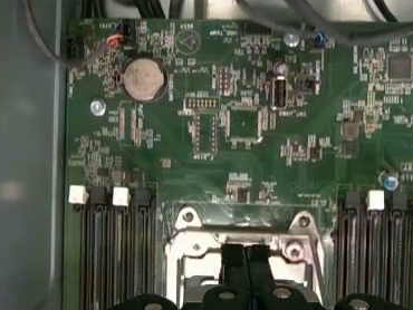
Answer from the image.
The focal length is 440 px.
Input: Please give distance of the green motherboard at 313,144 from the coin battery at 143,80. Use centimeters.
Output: Somewhere around 8.7 centimeters.
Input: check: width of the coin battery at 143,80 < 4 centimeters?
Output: Yes
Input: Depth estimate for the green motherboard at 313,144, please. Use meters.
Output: I'd estimate 0.212 meters.
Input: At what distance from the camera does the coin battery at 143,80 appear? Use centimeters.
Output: The camera is 21.2 centimeters from the coin battery at 143,80.
